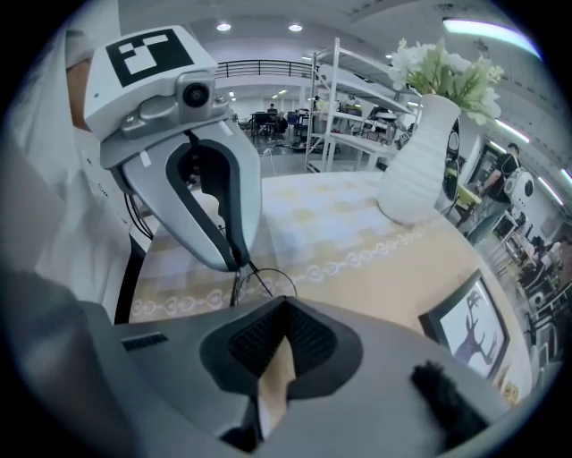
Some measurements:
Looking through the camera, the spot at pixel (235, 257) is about 10.2 cm away.
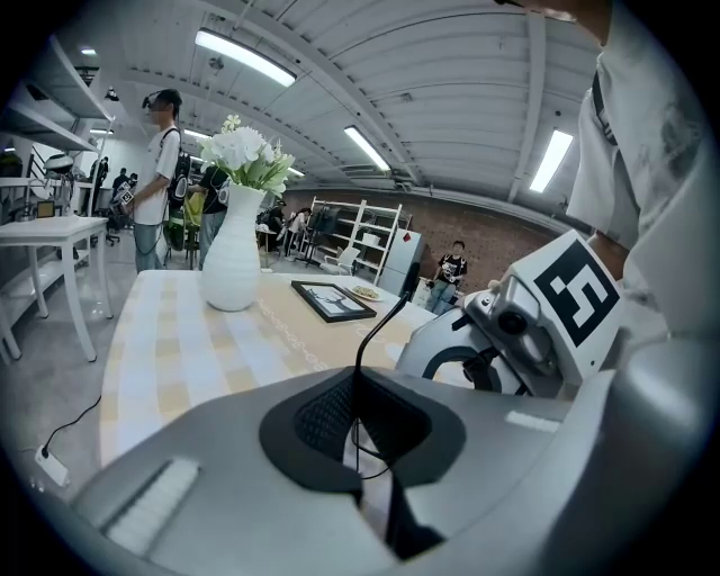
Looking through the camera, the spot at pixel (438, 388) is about 6.8 cm away.
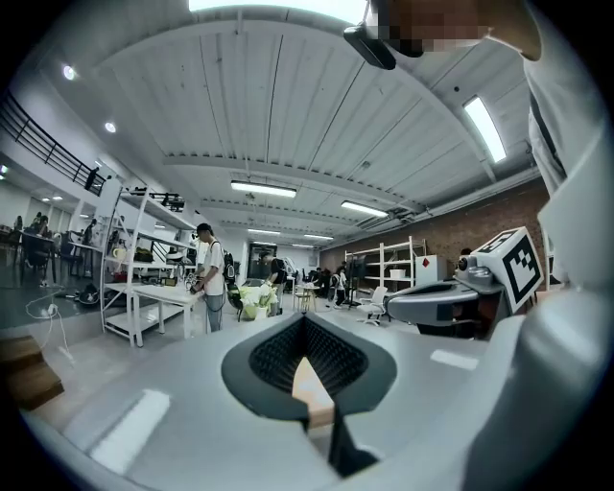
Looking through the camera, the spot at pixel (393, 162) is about 202.3 cm away.
